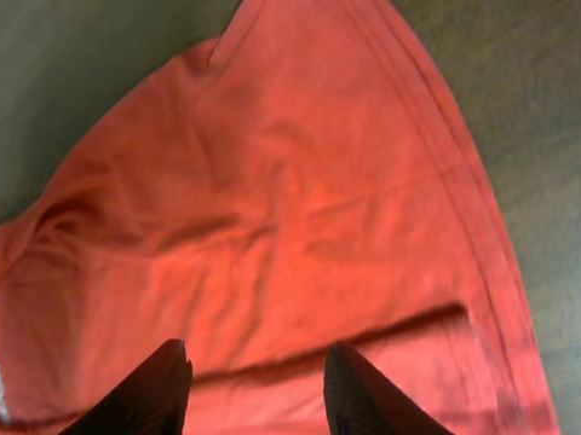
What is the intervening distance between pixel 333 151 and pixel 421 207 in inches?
2.53

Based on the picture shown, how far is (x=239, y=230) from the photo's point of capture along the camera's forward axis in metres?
0.287

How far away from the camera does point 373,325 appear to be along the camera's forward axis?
258mm

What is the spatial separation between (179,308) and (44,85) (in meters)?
0.246

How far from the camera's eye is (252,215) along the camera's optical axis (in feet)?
0.926

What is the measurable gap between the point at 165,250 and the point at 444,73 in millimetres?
234

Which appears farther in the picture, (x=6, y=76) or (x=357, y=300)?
(x=6, y=76)

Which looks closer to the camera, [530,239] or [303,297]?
[530,239]

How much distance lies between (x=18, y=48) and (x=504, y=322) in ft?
1.508

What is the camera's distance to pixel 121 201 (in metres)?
0.324

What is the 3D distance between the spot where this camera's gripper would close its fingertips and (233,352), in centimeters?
21.7

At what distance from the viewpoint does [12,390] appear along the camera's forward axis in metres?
0.402

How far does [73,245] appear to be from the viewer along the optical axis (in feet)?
1.145

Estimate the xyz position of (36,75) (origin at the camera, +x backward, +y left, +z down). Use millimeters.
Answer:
(-348, 239, -135)

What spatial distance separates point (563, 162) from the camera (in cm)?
21.7

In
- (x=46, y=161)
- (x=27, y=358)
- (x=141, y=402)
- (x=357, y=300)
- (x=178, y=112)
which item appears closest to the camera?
(x=141, y=402)

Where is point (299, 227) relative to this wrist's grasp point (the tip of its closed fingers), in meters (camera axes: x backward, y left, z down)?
(-0.176, -0.014, -0.028)

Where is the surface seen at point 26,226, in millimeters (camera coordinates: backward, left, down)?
(-363, 261, 9)

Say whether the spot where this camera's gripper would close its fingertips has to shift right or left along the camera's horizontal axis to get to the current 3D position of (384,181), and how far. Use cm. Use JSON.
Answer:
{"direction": "right", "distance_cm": 6.6}

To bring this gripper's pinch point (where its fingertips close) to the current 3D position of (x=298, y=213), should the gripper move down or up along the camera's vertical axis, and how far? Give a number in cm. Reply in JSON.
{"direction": "up", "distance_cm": 3.7}

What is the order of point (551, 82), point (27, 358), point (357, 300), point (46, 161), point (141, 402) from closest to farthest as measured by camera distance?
point (141, 402) < point (551, 82) < point (357, 300) < point (46, 161) < point (27, 358)

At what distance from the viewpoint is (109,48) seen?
315 millimetres

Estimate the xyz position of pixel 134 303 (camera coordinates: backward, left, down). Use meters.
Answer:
(-0.328, 0.134, 0.075)

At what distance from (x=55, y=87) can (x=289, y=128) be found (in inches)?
9.28

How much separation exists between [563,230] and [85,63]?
1.207 feet

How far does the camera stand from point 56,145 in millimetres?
347

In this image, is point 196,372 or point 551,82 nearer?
point 551,82
